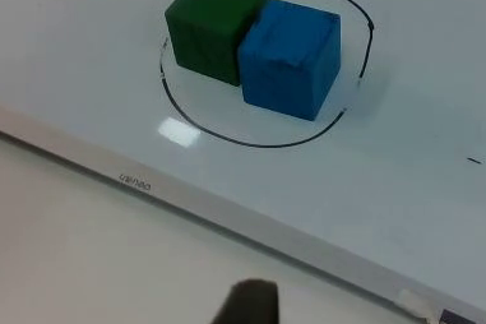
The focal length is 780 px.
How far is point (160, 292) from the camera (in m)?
0.418
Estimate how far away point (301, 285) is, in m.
0.419
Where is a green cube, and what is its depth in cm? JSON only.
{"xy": [212, 24], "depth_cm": 47.7}
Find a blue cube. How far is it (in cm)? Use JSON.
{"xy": [290, 58], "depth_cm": 45.3}
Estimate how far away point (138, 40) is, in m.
0.544
